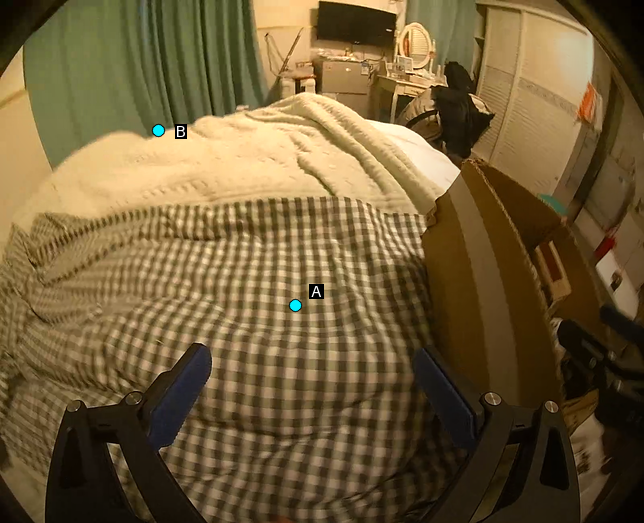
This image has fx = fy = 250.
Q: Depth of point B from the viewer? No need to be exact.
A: roughly 1546 millimeters
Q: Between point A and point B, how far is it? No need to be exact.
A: roughly 2215 millimeters
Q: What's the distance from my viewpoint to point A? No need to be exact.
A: roughly 282 millimeters
